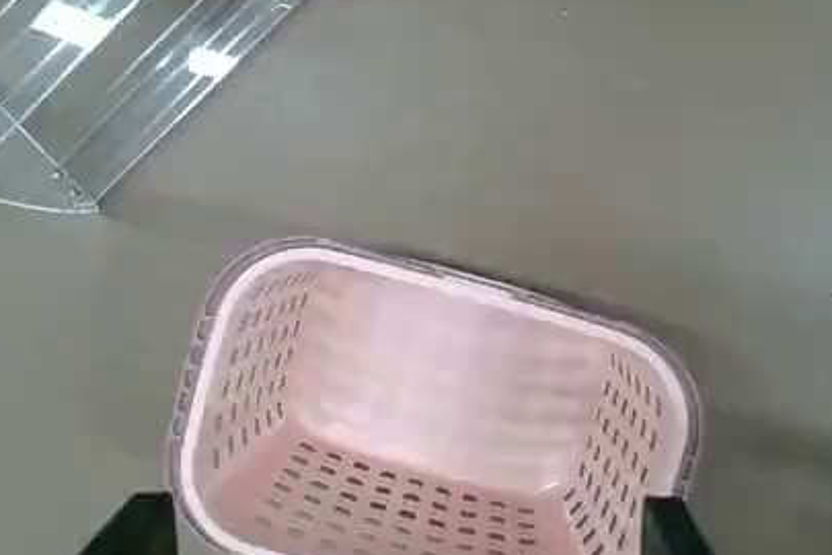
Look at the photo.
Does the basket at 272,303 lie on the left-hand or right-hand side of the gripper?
The basket at 272,303? left.
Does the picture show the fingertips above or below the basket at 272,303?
The fingertips appear below the basket at 272,303 in the picture.
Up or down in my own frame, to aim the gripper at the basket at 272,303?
It's down.
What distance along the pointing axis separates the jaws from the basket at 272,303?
The basket at 272,303 is 14.9 inches ahead.
